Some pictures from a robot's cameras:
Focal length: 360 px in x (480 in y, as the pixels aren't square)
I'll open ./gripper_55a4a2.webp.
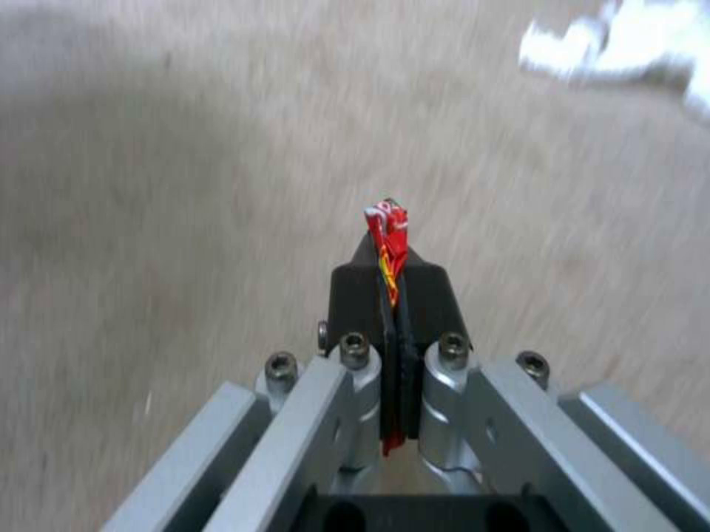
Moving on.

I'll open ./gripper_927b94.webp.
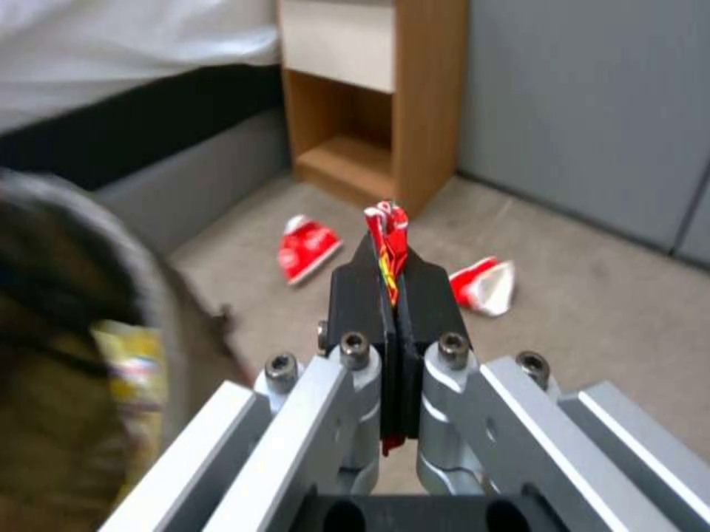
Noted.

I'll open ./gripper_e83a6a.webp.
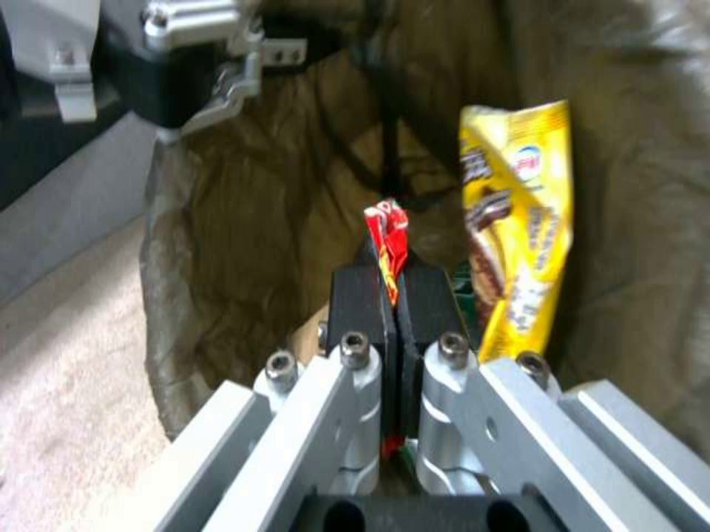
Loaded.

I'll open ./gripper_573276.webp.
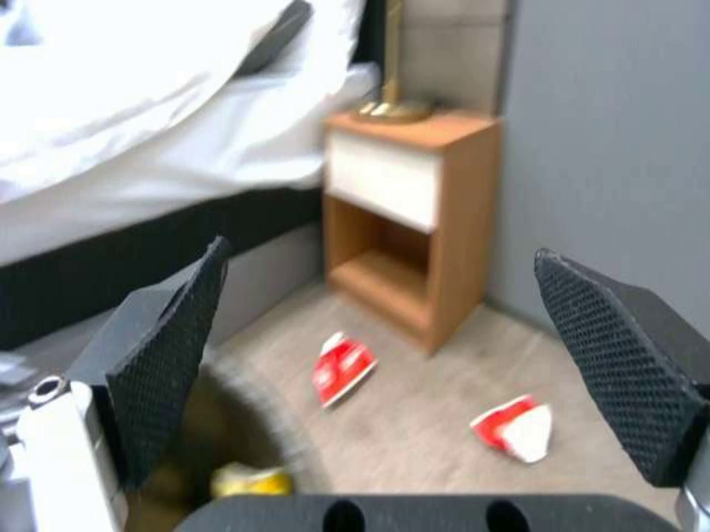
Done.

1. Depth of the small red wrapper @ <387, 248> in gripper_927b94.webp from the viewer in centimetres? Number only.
12.4
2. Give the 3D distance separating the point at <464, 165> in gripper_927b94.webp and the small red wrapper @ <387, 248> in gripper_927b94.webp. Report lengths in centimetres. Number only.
108.0
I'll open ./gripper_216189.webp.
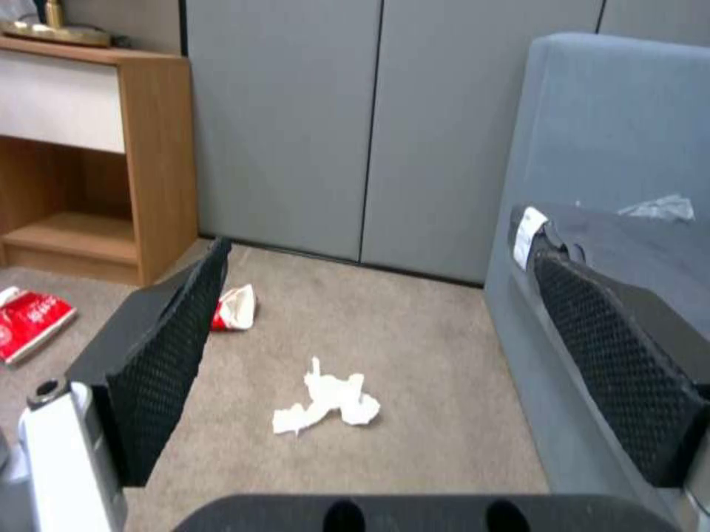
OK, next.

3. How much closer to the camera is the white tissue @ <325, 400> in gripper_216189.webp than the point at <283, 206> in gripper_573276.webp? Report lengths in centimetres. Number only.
35.4
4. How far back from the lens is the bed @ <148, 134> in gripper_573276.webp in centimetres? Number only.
72.1
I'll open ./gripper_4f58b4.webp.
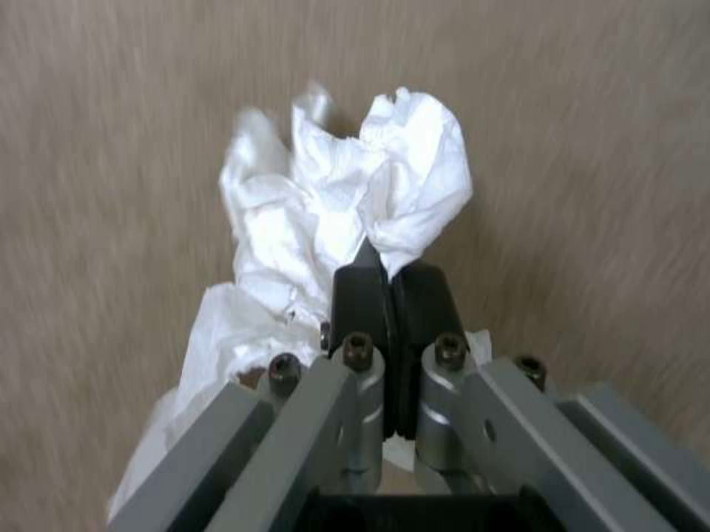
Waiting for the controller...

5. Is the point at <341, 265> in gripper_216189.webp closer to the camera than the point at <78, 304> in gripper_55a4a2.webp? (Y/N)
N
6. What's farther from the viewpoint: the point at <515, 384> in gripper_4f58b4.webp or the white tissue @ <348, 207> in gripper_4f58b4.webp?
white tissue @ <348, 207> in gripper_4f58b4.webp
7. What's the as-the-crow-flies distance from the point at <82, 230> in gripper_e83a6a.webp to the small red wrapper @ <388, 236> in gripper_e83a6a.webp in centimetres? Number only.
98.7
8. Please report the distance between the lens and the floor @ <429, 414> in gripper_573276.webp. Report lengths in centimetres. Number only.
84.7
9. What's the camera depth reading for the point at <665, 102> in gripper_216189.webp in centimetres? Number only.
80.4
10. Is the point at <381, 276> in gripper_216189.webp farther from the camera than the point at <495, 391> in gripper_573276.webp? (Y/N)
Y
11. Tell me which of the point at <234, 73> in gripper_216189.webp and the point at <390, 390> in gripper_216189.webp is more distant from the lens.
point at <234, 73> in gripper_216189.webp
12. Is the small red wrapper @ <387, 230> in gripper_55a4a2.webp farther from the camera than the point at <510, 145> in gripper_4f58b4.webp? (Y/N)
N
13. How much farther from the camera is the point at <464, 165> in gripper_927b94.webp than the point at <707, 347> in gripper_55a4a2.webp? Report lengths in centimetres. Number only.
96.7
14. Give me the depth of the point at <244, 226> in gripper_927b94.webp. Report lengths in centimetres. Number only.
104.0
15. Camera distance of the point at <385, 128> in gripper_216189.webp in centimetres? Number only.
109.2
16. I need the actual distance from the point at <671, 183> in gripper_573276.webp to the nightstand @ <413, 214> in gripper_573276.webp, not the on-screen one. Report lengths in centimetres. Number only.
56.6
